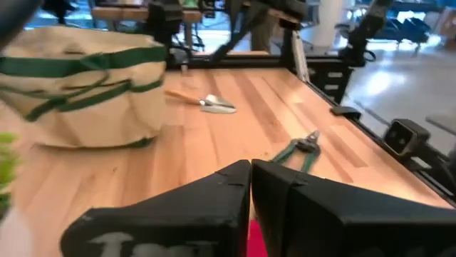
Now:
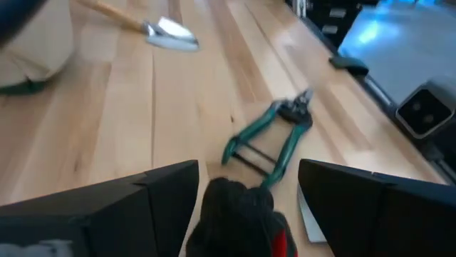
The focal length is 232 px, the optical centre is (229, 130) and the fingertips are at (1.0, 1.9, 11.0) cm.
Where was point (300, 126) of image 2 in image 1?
[312, 154]
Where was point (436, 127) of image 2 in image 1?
[408, 146]
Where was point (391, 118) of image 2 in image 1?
[381, 145]
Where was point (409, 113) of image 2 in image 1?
[390, 140]
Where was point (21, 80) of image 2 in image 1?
[141, 138]
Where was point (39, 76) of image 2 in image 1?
[150, 135]
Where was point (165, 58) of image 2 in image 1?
[215, 119]
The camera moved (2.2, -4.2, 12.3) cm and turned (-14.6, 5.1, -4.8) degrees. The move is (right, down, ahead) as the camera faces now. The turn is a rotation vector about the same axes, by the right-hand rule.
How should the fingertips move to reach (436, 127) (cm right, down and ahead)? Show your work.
In image 1: (408, 146)
Lens distortion: small
Without the rotation = (408, 146) rotated by (14.6, -5.1, 4.8) degrees = (379, 101)
Shift in x = 379 − 436 = -57 px
Pixels from centre = 379 − 229 = 150 px
Depth = (focal length × move right − pixels from centre × move ahead) ÷ shift = (232 × 2.2 − 150 × 12.3) ÷ (-57) = (510.4 − 1845) ÷ (-57) = -1334.6 ÷ (-57) = 23.4 cm
Right of the camera ≈ 21.2 cm
Down from the camera ≈ -0.3 cm
Offset = (right, down, depth) − fingertips = (21.2, -0.3, 23.4) − (1.0, 1.9, 11.0) = (20.2, -2.2, 12.4) cm
Is that point where the fingertips would close? no
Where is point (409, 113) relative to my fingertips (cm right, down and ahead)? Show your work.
In image 1: (390, 140)
Lens distortion: small
Without the rotation = (390, 140) rotated by (14.6, -5.1, 4.8) degrees = (364, 94)
Shift in x = 364 − 409 = -45 px
Pixels from centre = 364 − 229 = 135 px
Depth = (focal length × move right − pixels from centre × move ahead) ÷ shift = (232 × 2.2 − 135 × 12.3) ÷ (-45) = (510.4 − 1660.5) ÷ (-45) = -1150.1 ÷ (-45) = 25.6 cm
Right of the camera ≈ 20.2 cm
Down from the camera ≈ -1.9 cm
Offset = (right, down, depth) − fingertips = (20.2, -1.9, 25.6) − (1.0, 1.9, 11.0) = (19.2, -3.8, 14.6) cm
Is that point where the fingertips would close? no
